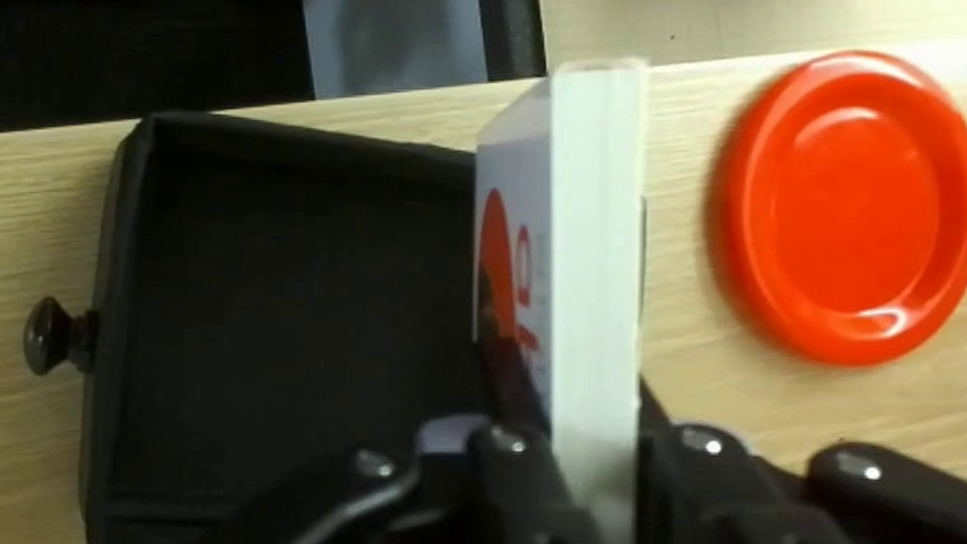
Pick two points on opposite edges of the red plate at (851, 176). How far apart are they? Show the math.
True size ~ 13.1 cm
Edge pixels: (851, 53), (851, 364)
Size in pixels = 364 - 53 = 311 px
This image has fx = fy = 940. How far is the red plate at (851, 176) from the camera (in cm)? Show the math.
Distance = focal length * true size / size in pixels = 940 * 13.1 / 311 = 39.6 cm
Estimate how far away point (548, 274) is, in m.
0.137
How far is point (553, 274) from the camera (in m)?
0.134
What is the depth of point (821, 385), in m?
0.408
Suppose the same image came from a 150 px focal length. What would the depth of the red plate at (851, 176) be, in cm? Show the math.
Distance = focal length * true size / size in pixels = 150 * 13.1 / 311 = 6.3 cm
